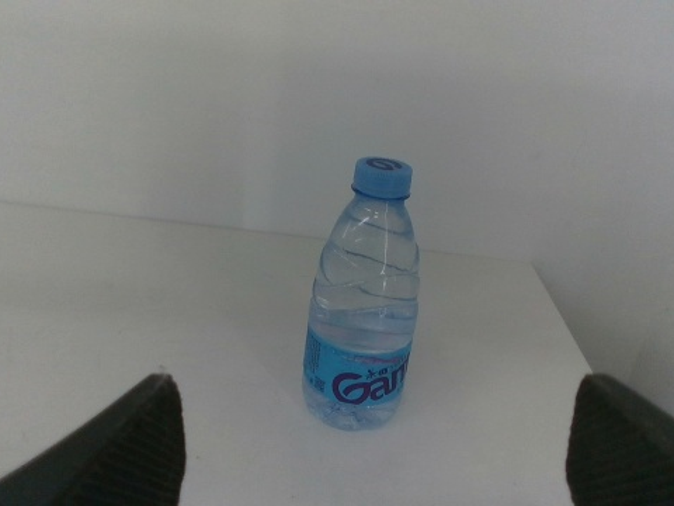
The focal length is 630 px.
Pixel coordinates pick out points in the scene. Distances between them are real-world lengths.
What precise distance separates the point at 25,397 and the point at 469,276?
0.404m

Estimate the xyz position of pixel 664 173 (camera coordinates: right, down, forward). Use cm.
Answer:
(31.5, -7.6, 61.4)

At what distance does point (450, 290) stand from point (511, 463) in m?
0.225

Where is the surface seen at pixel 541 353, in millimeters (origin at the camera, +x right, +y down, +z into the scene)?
(163, 80, 509)

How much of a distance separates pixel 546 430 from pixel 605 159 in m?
0.304

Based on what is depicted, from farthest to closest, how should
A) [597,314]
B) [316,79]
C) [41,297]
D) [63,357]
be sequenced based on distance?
[597,314] → [316,79] → [41,297] → [63,357]

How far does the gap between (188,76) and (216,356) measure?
274 millimetres

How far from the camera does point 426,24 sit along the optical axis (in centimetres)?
55.9

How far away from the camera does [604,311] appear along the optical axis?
2.236 ft

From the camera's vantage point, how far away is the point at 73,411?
1.241ft

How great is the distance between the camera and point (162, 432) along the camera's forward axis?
0.348ft

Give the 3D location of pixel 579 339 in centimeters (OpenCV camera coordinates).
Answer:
(26.5, 9.5, 69.7)

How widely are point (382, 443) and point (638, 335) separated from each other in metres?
0.428

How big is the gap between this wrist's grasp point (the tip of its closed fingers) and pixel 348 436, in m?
0.283

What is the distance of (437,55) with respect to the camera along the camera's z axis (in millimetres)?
570

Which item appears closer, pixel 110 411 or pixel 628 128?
pixel 110 411

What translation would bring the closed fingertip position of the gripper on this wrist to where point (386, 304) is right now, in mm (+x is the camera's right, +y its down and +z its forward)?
(21, -4, 237)

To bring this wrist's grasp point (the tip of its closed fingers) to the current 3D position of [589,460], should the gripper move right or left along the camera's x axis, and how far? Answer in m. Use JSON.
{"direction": "right", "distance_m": 0.037}

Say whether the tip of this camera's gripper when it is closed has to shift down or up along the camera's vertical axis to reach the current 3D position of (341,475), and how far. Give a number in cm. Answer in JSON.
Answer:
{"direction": "down", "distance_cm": 9.3}

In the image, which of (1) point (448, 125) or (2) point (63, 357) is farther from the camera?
(1) point (448, 125)

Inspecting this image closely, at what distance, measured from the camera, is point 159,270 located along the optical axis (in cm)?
55.3

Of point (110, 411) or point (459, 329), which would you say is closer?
point (110, 411)

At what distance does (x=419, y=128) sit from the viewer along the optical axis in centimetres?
59.9

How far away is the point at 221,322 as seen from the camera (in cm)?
48.9

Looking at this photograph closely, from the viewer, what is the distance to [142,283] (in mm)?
529

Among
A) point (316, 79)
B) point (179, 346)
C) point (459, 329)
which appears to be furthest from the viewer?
point (316, 79)

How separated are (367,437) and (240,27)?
37.1cm
